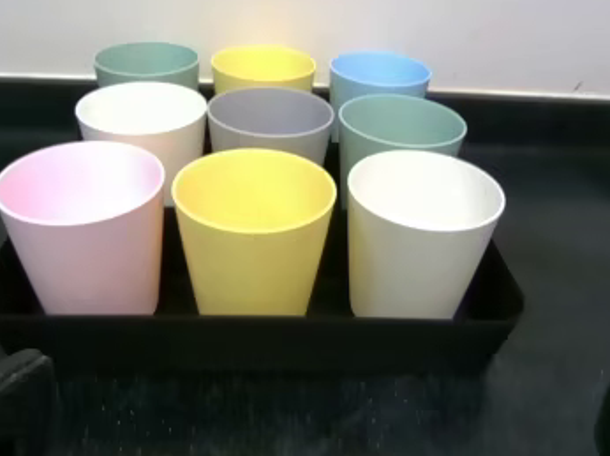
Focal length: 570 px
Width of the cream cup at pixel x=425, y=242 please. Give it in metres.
Close to 0.066 m.

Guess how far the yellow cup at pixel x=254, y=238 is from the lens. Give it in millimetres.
Somewhere near 239 mm.

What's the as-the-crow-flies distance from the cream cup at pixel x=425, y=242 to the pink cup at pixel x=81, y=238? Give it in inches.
Approximately 5.8 in.

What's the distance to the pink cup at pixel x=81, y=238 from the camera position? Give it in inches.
Looks like 9.5 in.

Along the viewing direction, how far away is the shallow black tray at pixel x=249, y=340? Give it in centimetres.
The shallow black tray at pixel x=249, y=340 sits about 26.8 cm away.

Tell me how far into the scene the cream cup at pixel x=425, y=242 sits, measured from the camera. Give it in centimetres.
Roughly 25.0 cm from the viewpoint.

